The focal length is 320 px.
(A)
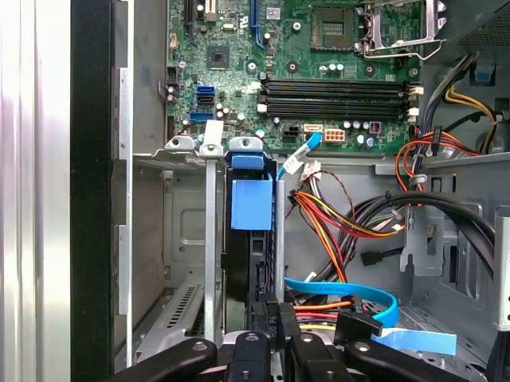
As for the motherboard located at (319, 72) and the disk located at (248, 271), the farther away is the motherboard.
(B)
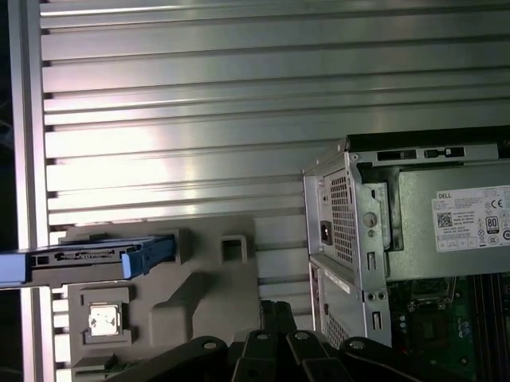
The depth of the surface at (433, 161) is 8.3 inches.
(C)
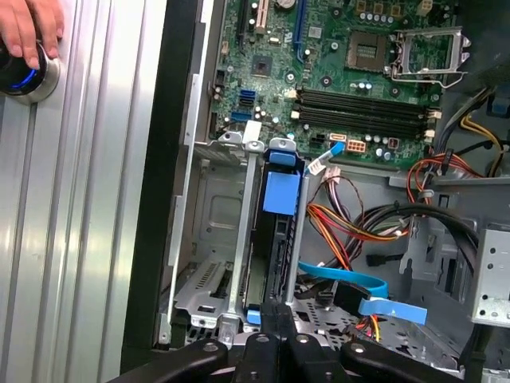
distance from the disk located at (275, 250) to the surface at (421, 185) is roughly 8.3 inches
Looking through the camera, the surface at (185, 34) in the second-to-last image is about 15.0 inches away.
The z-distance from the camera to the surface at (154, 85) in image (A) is 10.7 inches.
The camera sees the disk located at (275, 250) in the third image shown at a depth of 8.4 inches.
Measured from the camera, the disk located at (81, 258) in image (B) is 8.5 inches away.
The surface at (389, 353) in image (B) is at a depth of 3.9 inches.
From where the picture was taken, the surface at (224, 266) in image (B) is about 14.4 inches away.
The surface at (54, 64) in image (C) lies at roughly 14.2 inches from the camera.
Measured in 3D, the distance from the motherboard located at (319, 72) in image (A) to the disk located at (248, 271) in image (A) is 8.7 inches.
